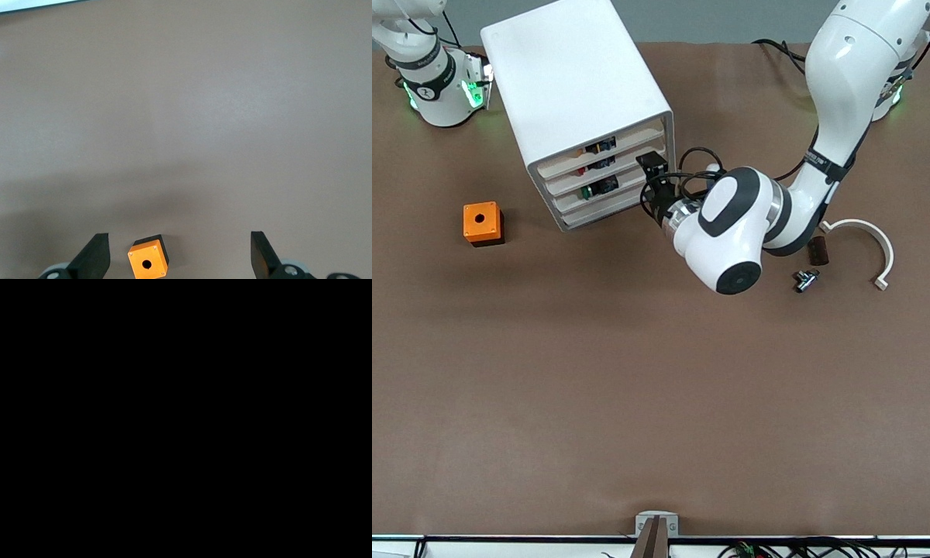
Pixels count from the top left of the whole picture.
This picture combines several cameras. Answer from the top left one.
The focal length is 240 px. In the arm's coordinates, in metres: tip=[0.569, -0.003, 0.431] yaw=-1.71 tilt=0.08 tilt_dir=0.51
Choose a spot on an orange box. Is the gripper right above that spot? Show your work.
Orange box: at (148, 258)
Where the gripper would land: (198, 163)
Gap right in the picture ≈ -0.117 m
Gap up in the picture ≈ -0.211 m
Picture right, in the arm's axes = (cos(yaw), sin(yaw)) = (cos(-1.71), sin(-1.71)) = (-0.139, -0.990)
Picture up, in the arm's axes = (-sin(yaw), cos(yaw)) = (0.990, -0.139)
Move = gap right × picture right + gap up × picture up = -0.117 × (-0.139, -0.990) + (-0.211) × (0.990, -0.139) = (-0.193, 0.145) m
New position = tip + move = (0.569, -0.003) + (-0.193, 0.145) = (0.376, 0.142) m
Length of the move = √((-0.193)² + 0.145²) = 0.241 m
Lined up (within 0.02 m)? 0.241 ≥ 0.02, so no
